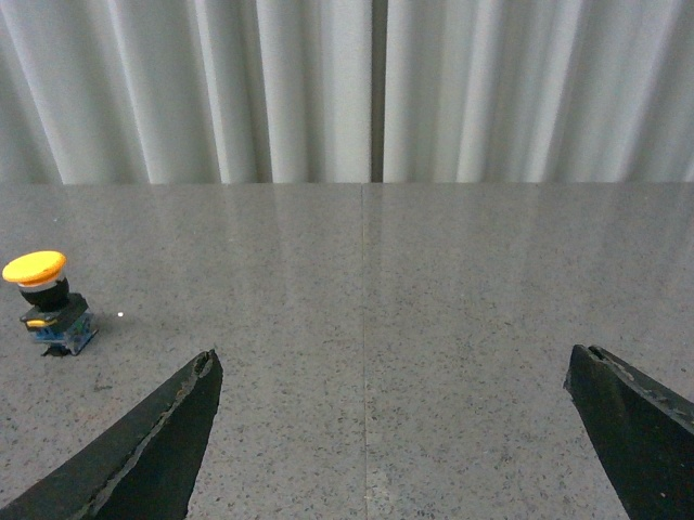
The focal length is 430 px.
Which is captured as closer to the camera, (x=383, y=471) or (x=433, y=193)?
(x=383, y=471)

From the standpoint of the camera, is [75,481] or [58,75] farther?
[58,75]

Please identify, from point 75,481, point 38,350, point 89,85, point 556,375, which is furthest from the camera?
point 89,85

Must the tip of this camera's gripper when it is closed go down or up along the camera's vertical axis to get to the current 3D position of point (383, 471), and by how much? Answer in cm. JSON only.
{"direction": "down", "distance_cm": 10.1}

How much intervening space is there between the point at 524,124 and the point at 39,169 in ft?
2.693

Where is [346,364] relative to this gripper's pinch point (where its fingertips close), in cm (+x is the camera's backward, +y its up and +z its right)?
(-23.6, -5.5, -0.9)

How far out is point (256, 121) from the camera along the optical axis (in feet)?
2.264

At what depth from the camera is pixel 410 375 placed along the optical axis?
0.325 m

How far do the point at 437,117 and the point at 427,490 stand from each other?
0.569m

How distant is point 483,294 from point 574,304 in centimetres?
8.3

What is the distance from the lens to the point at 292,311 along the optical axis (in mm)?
396

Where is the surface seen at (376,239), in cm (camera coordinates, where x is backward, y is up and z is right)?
(-52.1, 3.0, 3.5)

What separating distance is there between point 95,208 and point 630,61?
800mm

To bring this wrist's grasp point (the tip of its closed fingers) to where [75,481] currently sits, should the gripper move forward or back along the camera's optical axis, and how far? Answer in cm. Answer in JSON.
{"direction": "back", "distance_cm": 3.9}

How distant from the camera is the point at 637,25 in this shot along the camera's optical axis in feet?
1.966

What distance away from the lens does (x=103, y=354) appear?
13.61 inches

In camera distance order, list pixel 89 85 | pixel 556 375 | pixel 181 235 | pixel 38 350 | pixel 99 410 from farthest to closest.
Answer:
pixel 89 85 → pixel 181 235 → pixel 38 350 → pixel 556 375 → pixel 99 410

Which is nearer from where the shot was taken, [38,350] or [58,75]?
[38,350]

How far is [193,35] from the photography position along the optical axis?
630 mm

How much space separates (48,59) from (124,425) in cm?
75.3

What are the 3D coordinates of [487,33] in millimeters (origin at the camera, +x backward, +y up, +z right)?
(-588, 319, 192)

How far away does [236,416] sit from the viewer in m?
0.293

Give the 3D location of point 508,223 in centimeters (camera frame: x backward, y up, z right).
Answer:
(-55.9, 5.4, 20.8)

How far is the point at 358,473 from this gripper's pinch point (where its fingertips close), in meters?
0.186

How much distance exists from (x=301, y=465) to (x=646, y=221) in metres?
0.549

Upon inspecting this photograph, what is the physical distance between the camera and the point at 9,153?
707 mm

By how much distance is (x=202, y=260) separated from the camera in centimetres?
47.8
